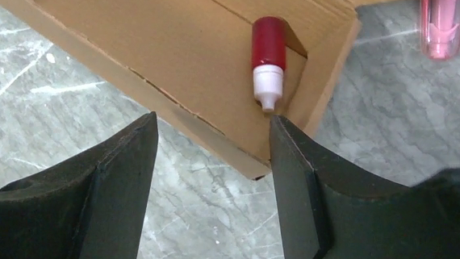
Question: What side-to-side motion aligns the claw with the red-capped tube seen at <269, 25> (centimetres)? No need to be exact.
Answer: Right 3 centimetres

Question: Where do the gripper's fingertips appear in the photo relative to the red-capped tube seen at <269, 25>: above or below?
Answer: Below

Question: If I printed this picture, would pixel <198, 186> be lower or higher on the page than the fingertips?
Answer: Lower

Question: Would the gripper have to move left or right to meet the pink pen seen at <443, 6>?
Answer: Right

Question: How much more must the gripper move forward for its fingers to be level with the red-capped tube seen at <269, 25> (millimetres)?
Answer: 78 millimetres

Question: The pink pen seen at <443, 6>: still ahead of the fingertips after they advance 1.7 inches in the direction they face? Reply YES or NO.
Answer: YES

